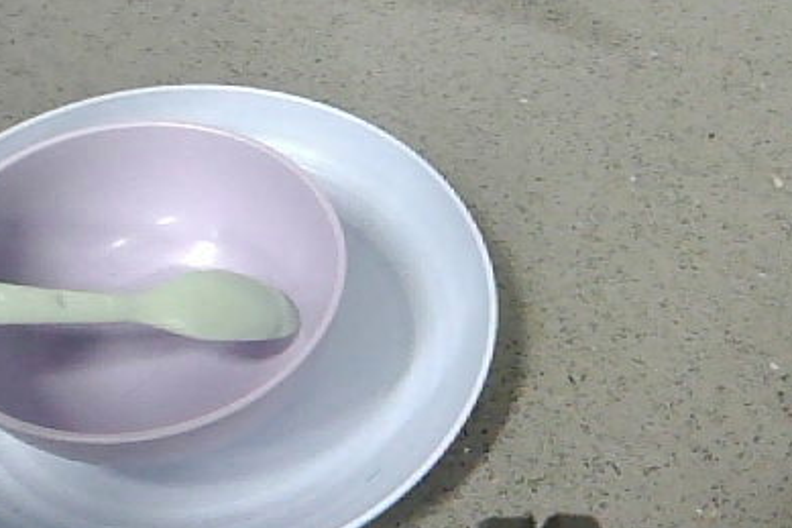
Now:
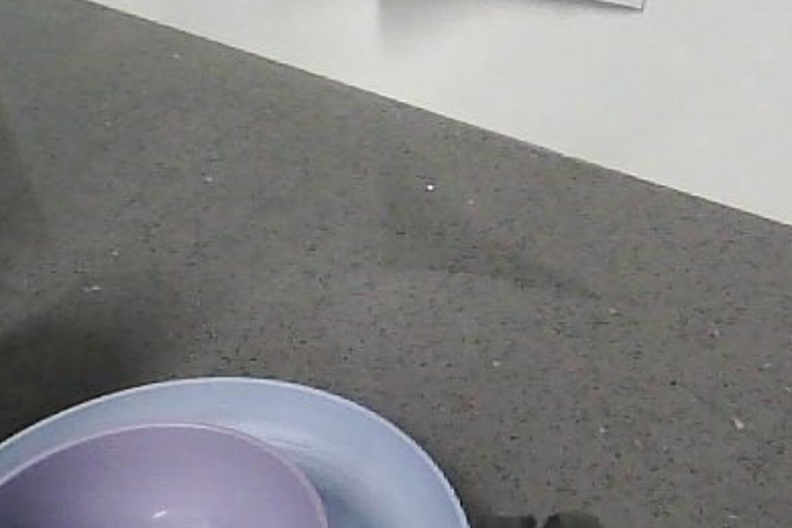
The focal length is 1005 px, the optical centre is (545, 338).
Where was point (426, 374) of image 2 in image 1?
[449, 104]
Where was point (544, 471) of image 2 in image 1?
[569, 215]
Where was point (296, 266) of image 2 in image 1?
out of view
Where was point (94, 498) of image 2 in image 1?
[96, 197]
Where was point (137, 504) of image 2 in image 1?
[142, 209]
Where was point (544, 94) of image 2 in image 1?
out of view
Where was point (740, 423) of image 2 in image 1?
[779, 181]
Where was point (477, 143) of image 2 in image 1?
out of view
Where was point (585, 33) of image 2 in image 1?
out of view
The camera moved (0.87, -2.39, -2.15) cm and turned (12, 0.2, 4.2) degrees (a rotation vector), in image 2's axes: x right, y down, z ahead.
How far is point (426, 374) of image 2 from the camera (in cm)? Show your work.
Match in image 1: (449, 104)
Lens distortion: small
Without the rotation = (449, 104) rotated by (-12, -0.2, -4.2) degrees = (439, 326)
Disparity in y = 326 − 374 = -48 px
Pixels from centre = 326 − 338 = -12 px
Depth = (focal length × move down − pixels from centre × move ahead) / disparity = (1005 × (-2.39) − (-12) × (-2.15)) / (-48) = (-2401.95 − 25.8) / (-48) = -2427.75 / (-48) = 50.6 cm
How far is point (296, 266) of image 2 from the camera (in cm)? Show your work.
Match in image 1: out of view, so can't triangulate
Depth ≈ 56.4 cm
